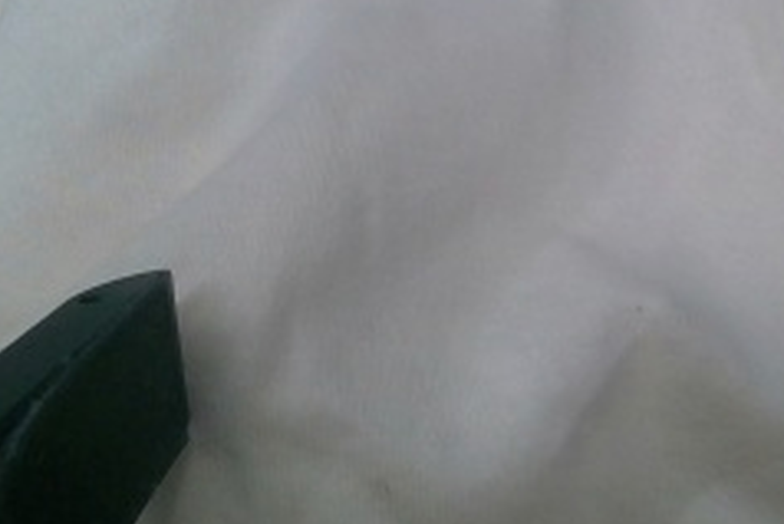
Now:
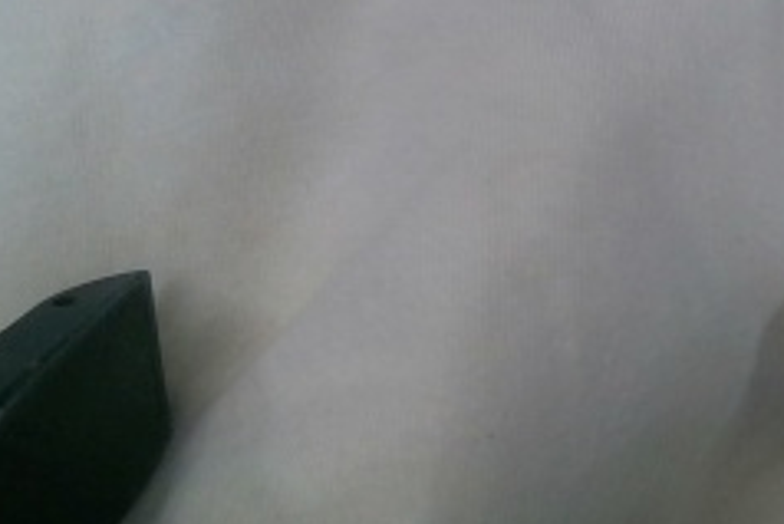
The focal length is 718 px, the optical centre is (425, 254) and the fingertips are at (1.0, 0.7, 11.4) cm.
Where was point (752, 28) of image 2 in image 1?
[549, 49]
